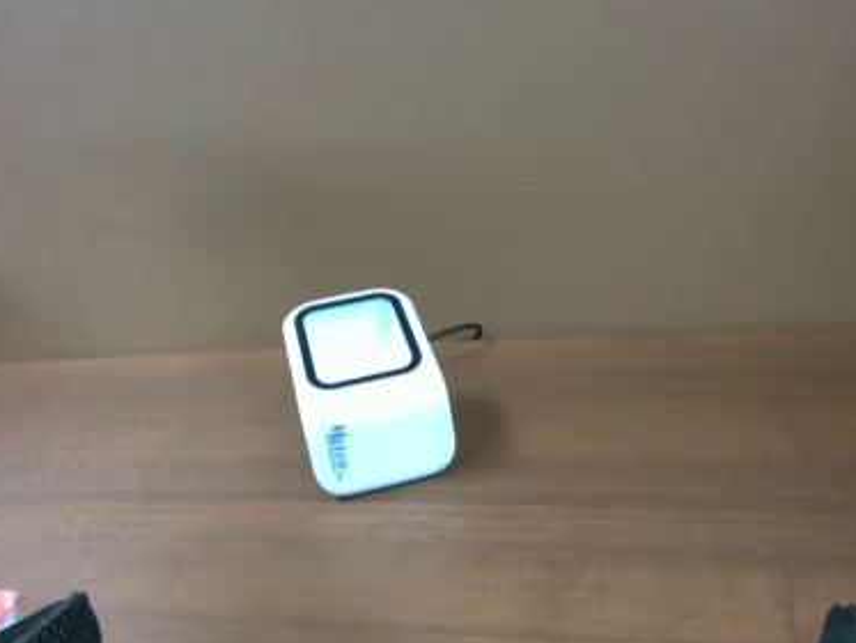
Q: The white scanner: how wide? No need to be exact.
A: ~9 centimeters
